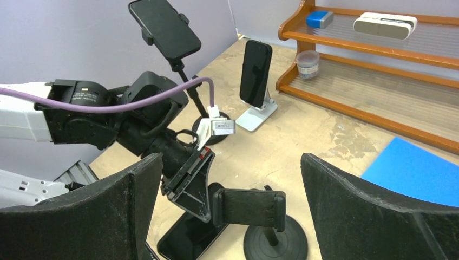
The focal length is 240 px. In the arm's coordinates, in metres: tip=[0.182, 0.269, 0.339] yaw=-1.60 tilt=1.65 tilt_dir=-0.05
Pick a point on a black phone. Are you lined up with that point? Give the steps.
Black phone: at (258, 50)
Going straight down, the gripper lands: below the image
Gap right in the image ≈ 0.019 m
Gap up in the image ≈ 0.404 m
Image right, in the arm's axes = (cos(yaw), sin(yaw)) = (cos(-1.60), sin(-1.60)) = (-0.029, -1.000)
Image up, in the arm's axes = (-sin(yaw), cos(yaw)) = (1.000, -0.029)
Move = gap right · image right + gap up · image up = 0.019 · (-0.029, -1.000) + 0.404 · (1.000, -0.029) = (0.403, -0.031) m
New position = tip + move = (0.182, 0.269) + (0.403, -0.031) = (0.585, 0.238) m
Distance to move = √(0.403² + (-0.031)²) = 0.404 m
Lined up (within 0.02 m)? 0.404 ≥ 0.02, so no
